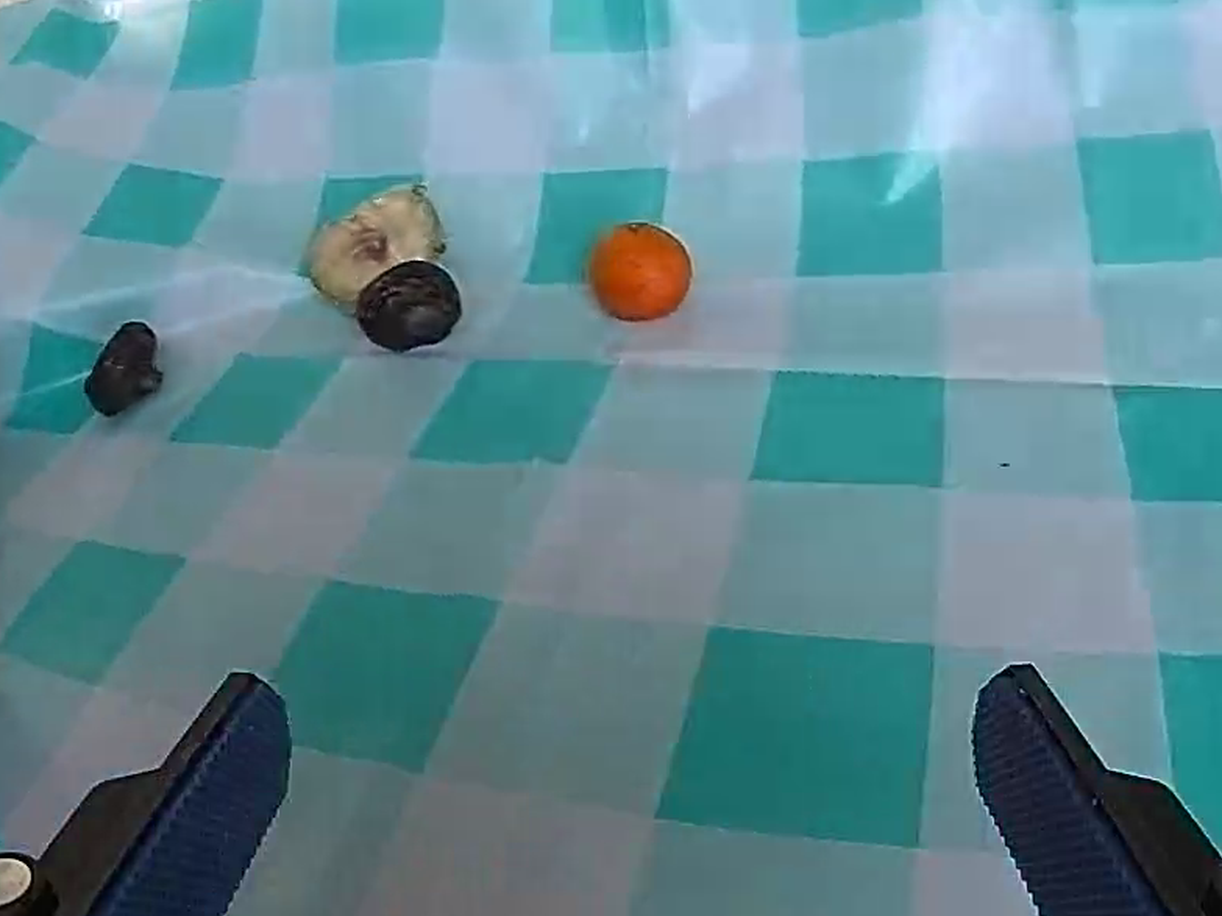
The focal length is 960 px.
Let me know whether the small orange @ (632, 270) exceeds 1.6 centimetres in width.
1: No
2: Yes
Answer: 2
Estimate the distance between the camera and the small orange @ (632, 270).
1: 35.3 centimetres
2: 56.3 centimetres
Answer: 1
